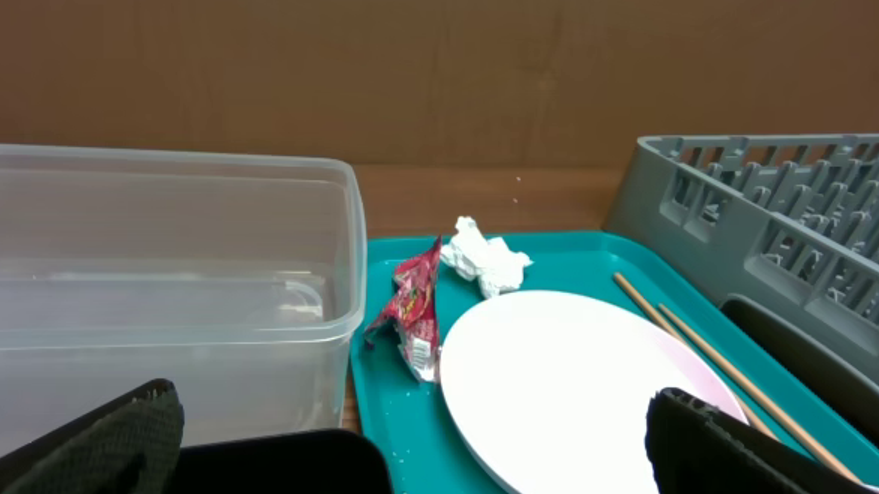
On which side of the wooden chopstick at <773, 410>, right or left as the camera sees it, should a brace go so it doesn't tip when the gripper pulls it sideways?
left
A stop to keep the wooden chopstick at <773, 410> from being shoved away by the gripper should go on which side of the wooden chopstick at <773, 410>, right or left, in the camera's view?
right
